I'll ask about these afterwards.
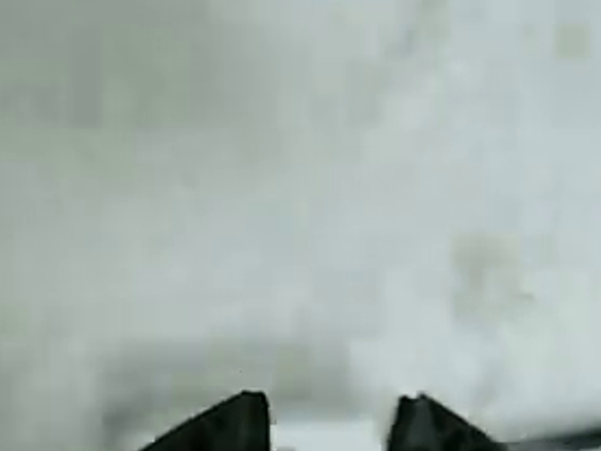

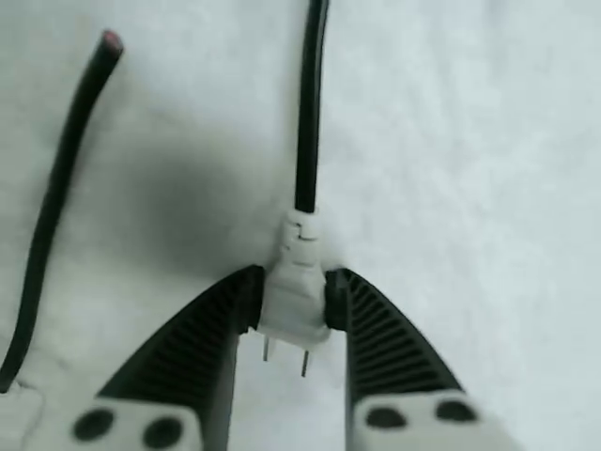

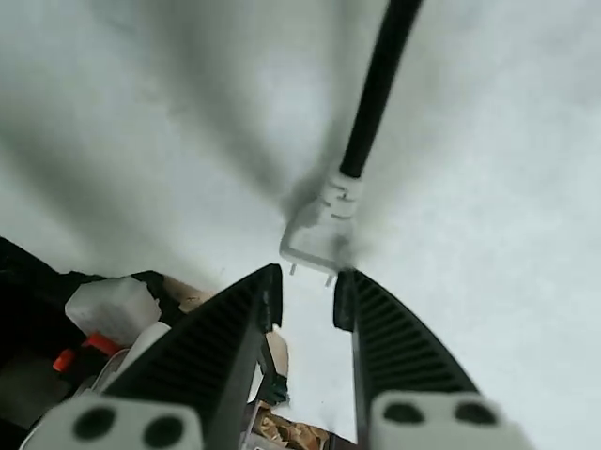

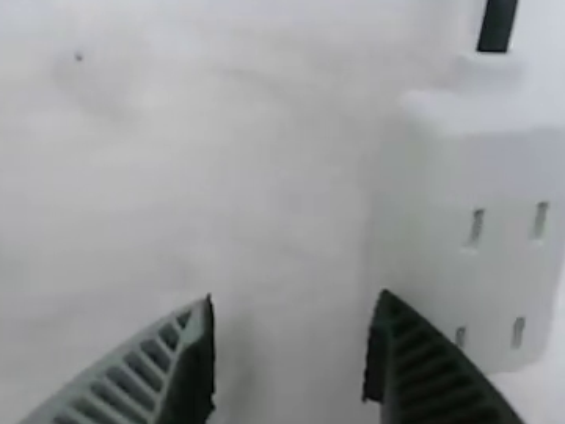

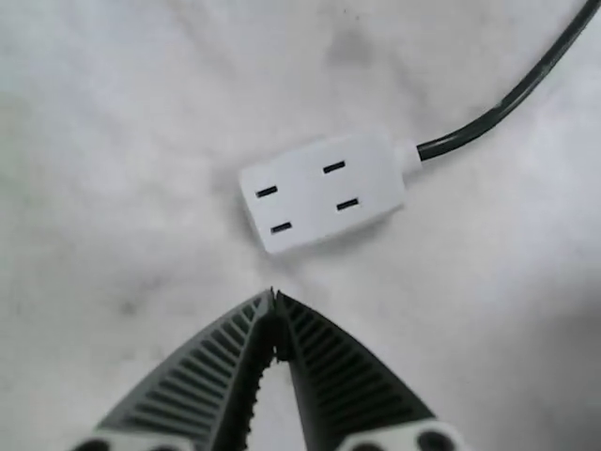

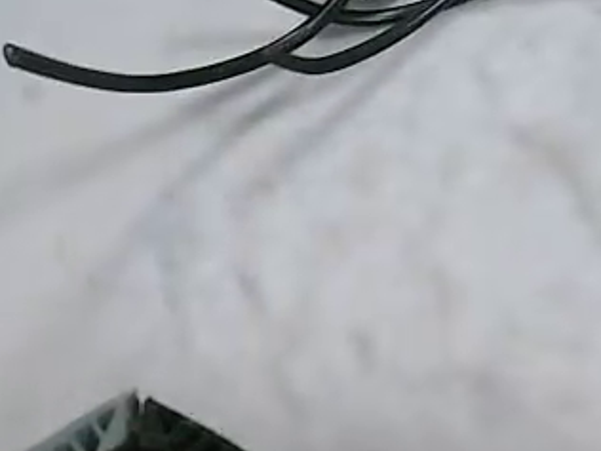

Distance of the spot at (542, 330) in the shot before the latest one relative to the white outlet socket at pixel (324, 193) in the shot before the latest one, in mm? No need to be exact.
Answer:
101 millimeters.
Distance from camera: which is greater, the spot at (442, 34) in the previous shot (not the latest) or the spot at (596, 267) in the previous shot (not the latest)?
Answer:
The spot at (596, 267) in the previous shot (not the latest).
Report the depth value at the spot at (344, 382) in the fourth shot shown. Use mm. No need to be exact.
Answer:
152 millimeters.
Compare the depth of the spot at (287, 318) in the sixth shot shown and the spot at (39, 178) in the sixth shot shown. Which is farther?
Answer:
The spot at (39, 178) in the sixth shot shown.
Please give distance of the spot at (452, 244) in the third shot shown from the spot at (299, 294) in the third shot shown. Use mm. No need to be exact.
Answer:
62 millimeters.
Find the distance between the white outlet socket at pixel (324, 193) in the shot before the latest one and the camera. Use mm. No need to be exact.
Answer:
147 millimeters.
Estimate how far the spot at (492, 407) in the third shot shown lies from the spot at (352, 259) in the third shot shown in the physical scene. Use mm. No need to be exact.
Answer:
61 millimeters.
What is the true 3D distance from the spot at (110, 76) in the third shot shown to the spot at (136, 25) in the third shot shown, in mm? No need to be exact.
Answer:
19 millimeters.
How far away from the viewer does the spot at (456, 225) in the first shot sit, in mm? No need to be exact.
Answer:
188 millimeters.
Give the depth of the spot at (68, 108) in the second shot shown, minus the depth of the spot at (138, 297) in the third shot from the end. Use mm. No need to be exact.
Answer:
-52 millimeters.
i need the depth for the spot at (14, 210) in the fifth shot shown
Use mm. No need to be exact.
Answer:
155 millimeters.
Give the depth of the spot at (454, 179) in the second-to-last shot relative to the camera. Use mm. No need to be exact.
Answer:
147 millimeters.
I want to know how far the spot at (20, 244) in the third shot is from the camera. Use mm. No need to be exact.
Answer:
201 millimeters.
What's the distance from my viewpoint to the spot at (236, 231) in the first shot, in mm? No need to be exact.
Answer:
189 millimeters.
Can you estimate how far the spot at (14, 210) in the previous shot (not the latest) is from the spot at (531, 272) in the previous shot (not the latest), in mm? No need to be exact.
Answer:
190 millimeters.
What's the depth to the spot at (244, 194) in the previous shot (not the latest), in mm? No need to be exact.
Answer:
148 millimeters.
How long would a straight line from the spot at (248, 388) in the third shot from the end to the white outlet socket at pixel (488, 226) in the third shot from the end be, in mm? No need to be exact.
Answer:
62 millimeters.
